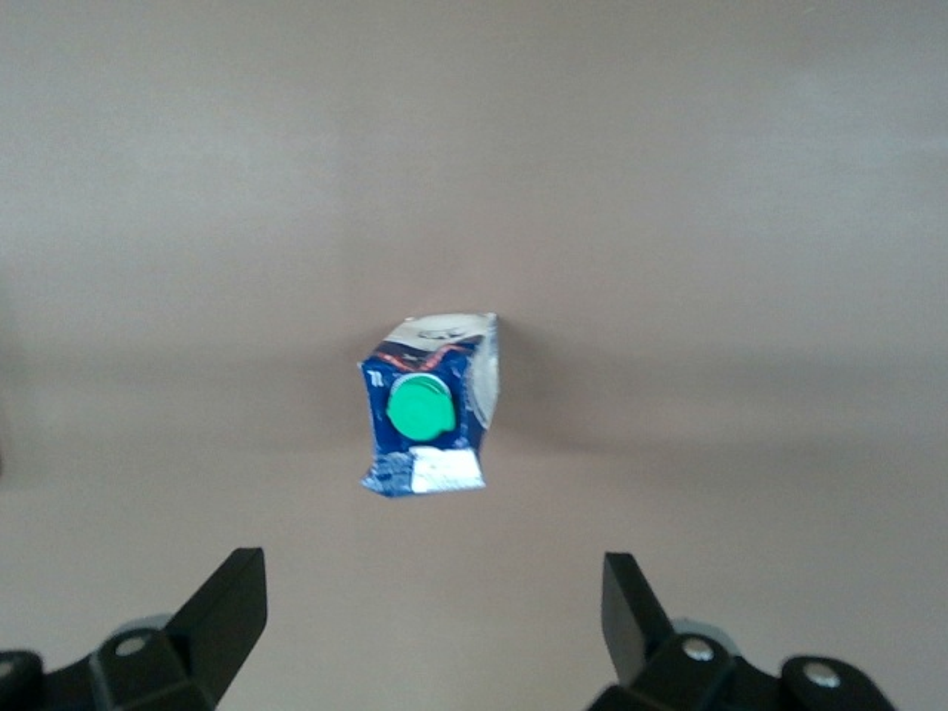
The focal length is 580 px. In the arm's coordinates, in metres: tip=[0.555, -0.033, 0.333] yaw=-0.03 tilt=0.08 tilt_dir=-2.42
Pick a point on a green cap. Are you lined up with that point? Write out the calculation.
Green cap: at (419, 411)
Spot straight below the gripper: (471, 421)
Error right in the picture ≈ -0.026 m
Error up in the picture ≈ 0.008 m
Picture right, in the arm's axes = (cos(yaw), sin(yaw)) = (cos(-0.03), sin(-0.03)) = (1.000, -0.030)
Picture up, in the arm's axes = (-sin(yaw), cos(yaw)) = (0.030, 1.000)
Move = error right × picture right + error up × picture up = -0.026 × (1.000, -0.030) + 0.008 × (0.030, 1.000) = (-0.026, 0.009) m
Target = tip + move = (0.555, -0.033) + (-0.026, 0.009) = (0.529, -0.024) m
Distance to move = √((-0.026)² + 0.009²) = 0.028 m
Lined up (within 0.02 m)? 0.028 ≥ 0.02, so no
